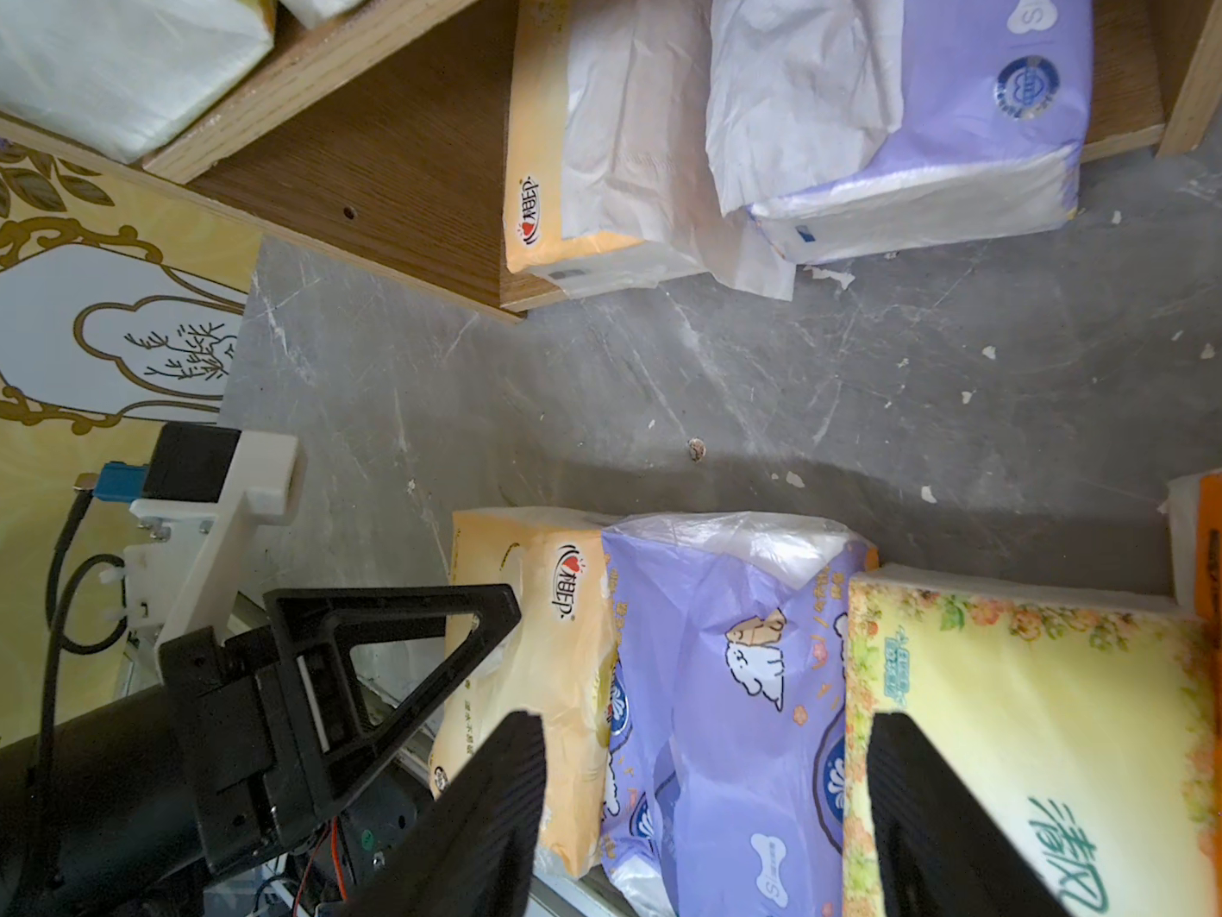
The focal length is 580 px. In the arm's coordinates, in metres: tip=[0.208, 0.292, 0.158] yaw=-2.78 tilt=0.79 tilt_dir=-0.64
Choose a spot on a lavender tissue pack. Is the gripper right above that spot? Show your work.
Lavender tissue pack: at (727, 687)
Spot straight below the gripper: (855, 641)
Error right in the picture ≈ -0.044 m
Error up in the picture ≈ -0.018 m
Picture right, in the arm's axes = (cos(yaw), sin(yaw)) = (cos(-2.78), sin(-2.78)) = (-0.935, -0.354)
Picture up, in the arm's axes = (-sin(yaw), cos(yaw)) = (0.354, -0.935)
Move = error right · picture right + error up · picture up = -0.044 · (-0.935, -0.354) + (-0.018) · (0.354, -0.935) = (0.035, 0.032) m
Target = tip + move = (0.208, 0.292) + (0.035, 0.032) = (0.243, 0.324) m
Length of the move = √(0.035² + 0.032²) = 0.047 m
Lined up (within 0.02 m)? 0.047 ≥ 0.02, so no
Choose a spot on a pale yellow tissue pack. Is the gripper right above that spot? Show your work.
Pale yellow tissue pack: at (1055, 687)
Spot straight below the gripper: (855, 641)
Error right in the picture ≈ 0.052 m
Error up in the picture ≈ -0.006 m
Picture right, in the arm's axes = (cos(yaw), sin(yaw)) = (cos(-2.78), sin(-2.78)) = (-0.935, -0.354)
Picture up, in the arm's axes = (-sin(yaw), cos(yaw)) = (0.354, -0.935)
Move = error right · picture right + error up · picture up = 0.052 · (-0.935, -0.354) + (-0.006) · (0.354, -0.935) = (-0.051, -0.013) m
Target = tip + move = (0.208, 0.292) + (-0.051, -0.013) = (0.157, 0.279) m
Length of the move = √((-0.051)² + (-0.013)²) = 0.053 m
Lined up (within 0.02 m)? 0.053 ≥ 0.02, so no
